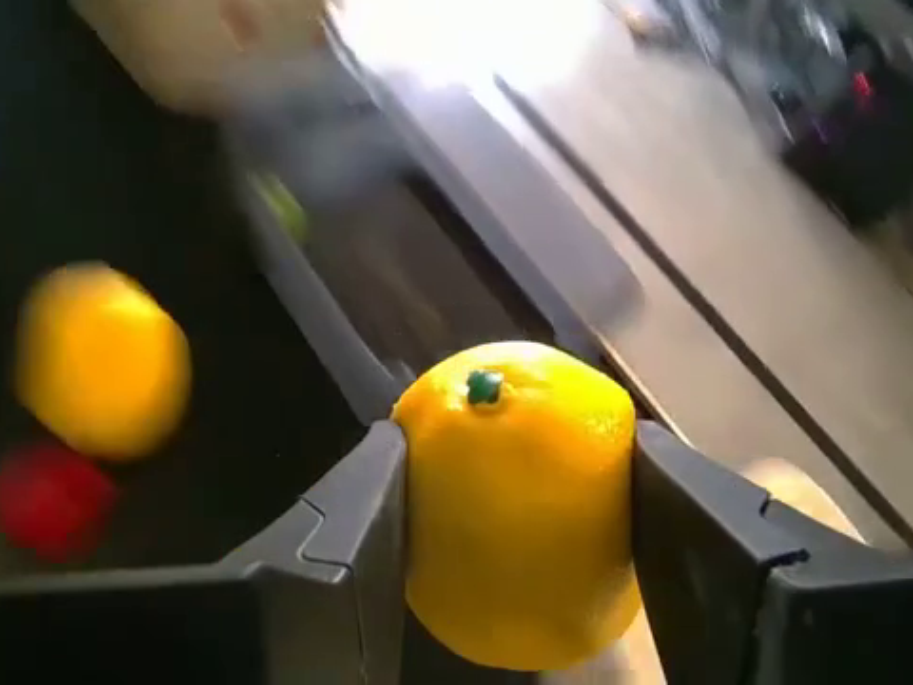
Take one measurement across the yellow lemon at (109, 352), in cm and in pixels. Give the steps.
Actual span ≈ 6.1 cm
Endpoints: (41, 421), (158, 304)
Span in the image = √((158 - 41)² + (421 - 304)²) = 165 px
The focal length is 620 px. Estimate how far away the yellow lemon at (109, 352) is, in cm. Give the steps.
Depth = focal length × actual span / span in the image = 620 × 6.1 / 165 = 22.9 cm
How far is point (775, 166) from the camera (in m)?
2.425
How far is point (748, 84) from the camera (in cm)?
274.7
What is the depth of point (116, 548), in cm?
24.0
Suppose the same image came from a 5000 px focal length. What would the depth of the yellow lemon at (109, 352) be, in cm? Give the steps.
Depth = focal length × actual span / span in the image = 5000 × 6.1 / 165 = 184.8 cm
